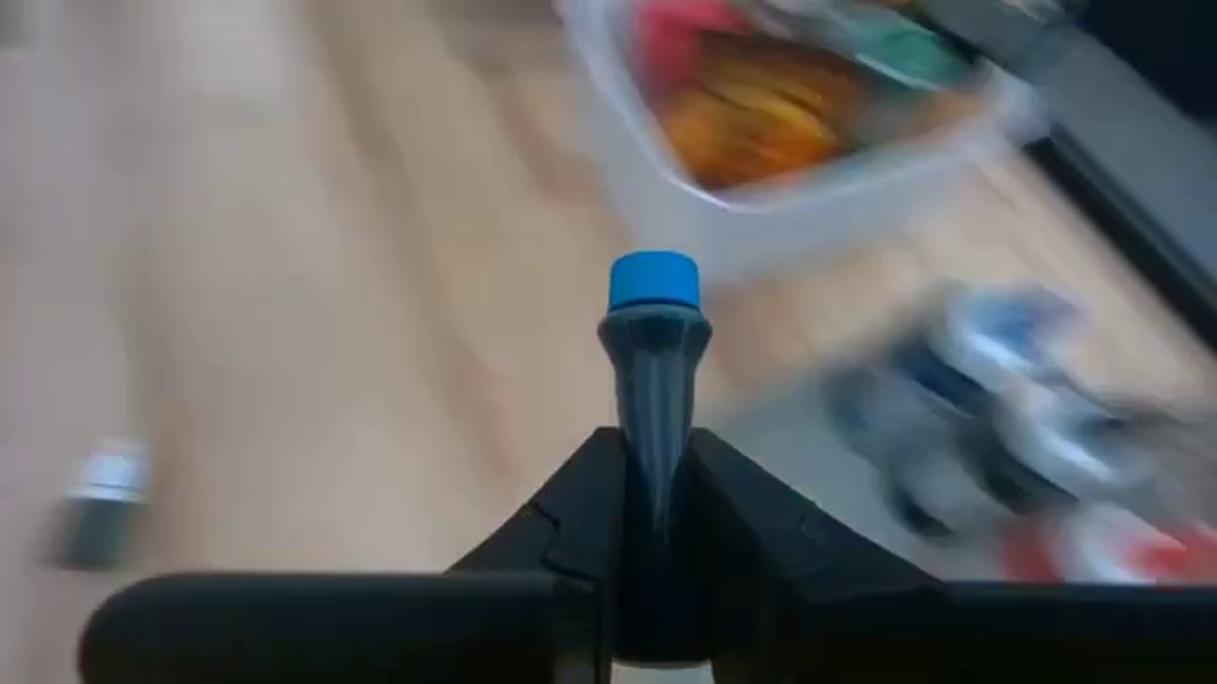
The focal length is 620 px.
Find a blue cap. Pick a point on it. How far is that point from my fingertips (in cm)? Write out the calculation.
Where the fingertips would meet: at (663, 450), depth ~ 10.9 cm
Blue cap: at (653, 278), depth ~ 10.9 cm
Forward = object depth - fingertip depth = 10.9 - 10.9 = 0.0 cm
Right of the fingertips ~ -0.2 cm
Down from the fingertips ~ -3.0 cm
Straight-line distance = sqrt(forward**2 + right**2 + down**2) = sqrt(0.0**2 + (-0.2)**2 + (-3.0)**2) = 3.0 cm
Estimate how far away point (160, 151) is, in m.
0.325
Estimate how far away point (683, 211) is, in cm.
25.6
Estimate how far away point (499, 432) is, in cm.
27.6
